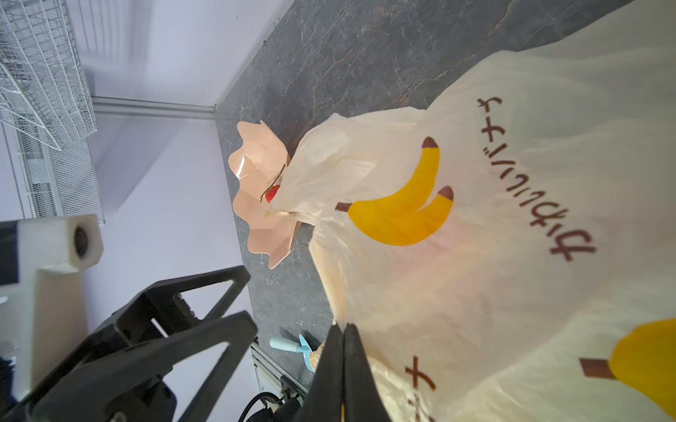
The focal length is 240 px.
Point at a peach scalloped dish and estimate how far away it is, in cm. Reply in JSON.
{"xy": [259, 161], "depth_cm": 48.9}
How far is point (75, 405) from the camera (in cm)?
9.4
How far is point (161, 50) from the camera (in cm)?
48.0
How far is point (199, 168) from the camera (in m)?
0.745
